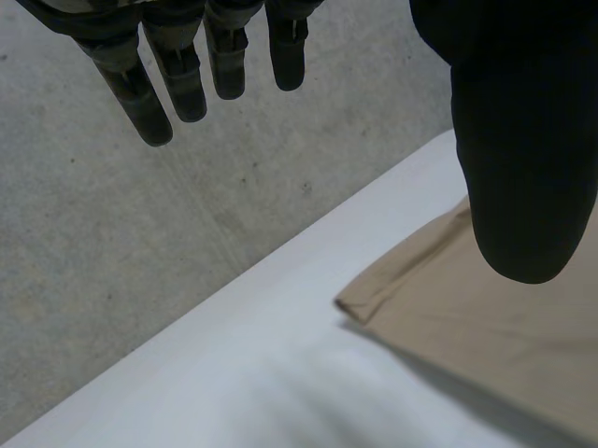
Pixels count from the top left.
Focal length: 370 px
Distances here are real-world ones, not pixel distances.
Pixel 7,355 and pixel 307,222 sit about 54.1 cm from each other.
The distance between the lens and pixel 307,222 is 76.7 cm.
Along the camera's viewing axis, pixel 264,351 is 44.5 cm out.
Checking pixel 336,133 against pixel 7,355, the one with less depth is pixel 7,355.
The camera sees pixel 59,301 at a depth of 56.6 cm.
Pixel 55,372 appears at a camera distance of 56.4 cm.
Going straight from pixel 55,372 to pixel 178,246 covers 26.7 cm.
